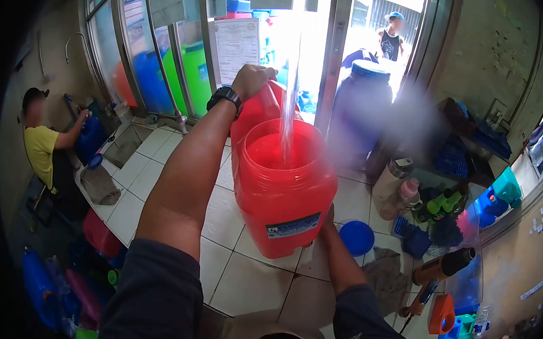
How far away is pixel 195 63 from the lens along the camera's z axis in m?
0.739

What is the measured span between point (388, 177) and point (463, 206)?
356 millimetres

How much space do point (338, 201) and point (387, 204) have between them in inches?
7.44

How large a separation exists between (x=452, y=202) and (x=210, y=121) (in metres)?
0.778

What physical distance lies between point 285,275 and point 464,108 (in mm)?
674

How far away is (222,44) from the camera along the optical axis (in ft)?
1.910

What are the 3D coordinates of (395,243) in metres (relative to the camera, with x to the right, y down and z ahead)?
(0.417, 0.259, 0.514)

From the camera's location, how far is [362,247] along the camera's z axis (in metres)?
0.521

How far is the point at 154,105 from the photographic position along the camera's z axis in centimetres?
95.8

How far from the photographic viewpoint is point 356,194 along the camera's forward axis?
2.170 feet

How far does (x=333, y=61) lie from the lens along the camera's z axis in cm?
47.8

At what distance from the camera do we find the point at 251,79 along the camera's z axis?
34.2cm

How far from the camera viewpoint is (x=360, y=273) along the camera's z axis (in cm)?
36.7

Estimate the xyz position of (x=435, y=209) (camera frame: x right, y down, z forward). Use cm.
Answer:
(57.8, 14.8, 47.9)

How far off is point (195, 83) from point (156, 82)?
1.006 feet

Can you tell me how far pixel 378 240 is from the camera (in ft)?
1.751

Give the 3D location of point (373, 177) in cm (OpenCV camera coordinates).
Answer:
(40.6, 3.5, 68.4)
